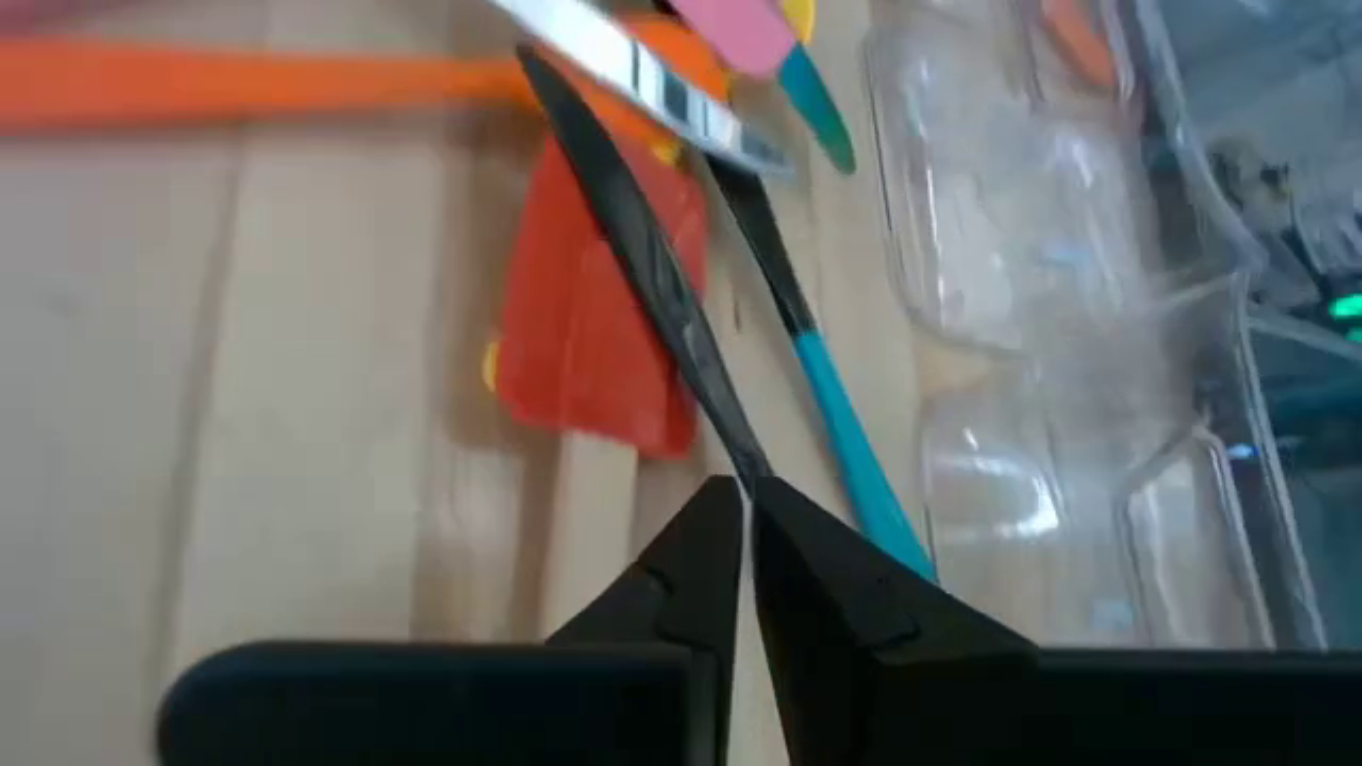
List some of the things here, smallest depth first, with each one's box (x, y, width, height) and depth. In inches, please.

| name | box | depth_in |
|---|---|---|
| orange spatula | [0, 15, 728, 128] | 5.5 |
| orange spatula | [494, 140, 213, 494] | 6.7 |
| silver metal knife | [487, 0, 307, 177] | 7.4 |
| teal handled utensil | [709, 162, 227, 419] | 8.9 |
| teal handled utensil | [670, 0, 186, 174] | 9.1 |
| clear plastic bin | [919, 279, 354, 368] | 11.7 |
| clear plastic container | [866, 0, 458, 649] | 12.3 |
| clear plastic bin | [866, 0, 304, 351] | 12.9 |

